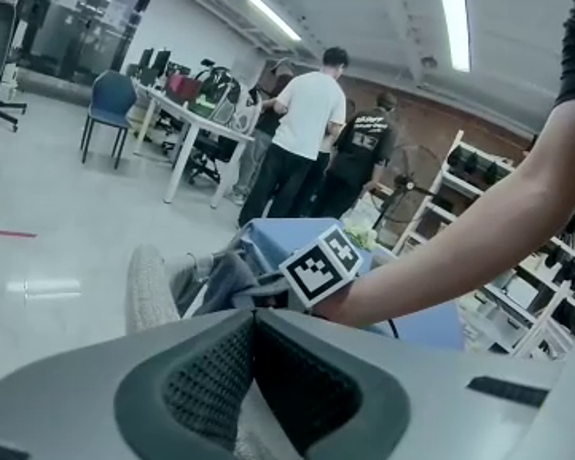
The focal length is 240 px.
Q: Compare the depth of the floor at x=45, y=287 and the spot at x=120, y=62; which is closer to the camera?
A: floor at x=45, y=287
Q: distance from camera to the spot at x=183, y=292? Report lengths in cm. Roughly is fine. Number only.
A: 40
Q: What's the distance to the spot at x=402, y=110 from the camera position? Report lengths in cm. Roughly is fine. Number only.
A: 373
Q: Would you say the spot at x=91, y=43 or the spot at x=212, y=38 is farther from the camera?
A: spot at x=212, y=38
Q: What's the range from the camera to the spot at x=230, y=77? Report lengths in cm. Roughly is fine. Number only.
A: 166
Q: Camera distance of the spot at x=368, y=81? Report lengths in cm. Roughly is fine. Number only.
A: 397
